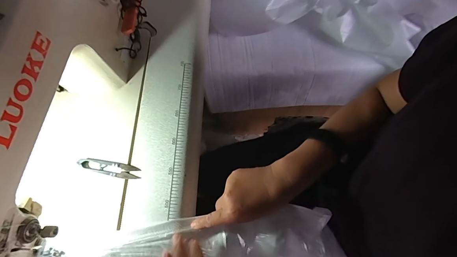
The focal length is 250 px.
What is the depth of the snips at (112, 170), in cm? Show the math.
Edge pixels: (78, 164), (140, 177)
Physical size ≈ 10.3 cm
Size in the image = √((140 − 78)² + (177 − 164)²) = 63 px
Depth = focal length × physical size ÷ size in the image = 250 × 10.3 ÷ 63 = 40.9 cm
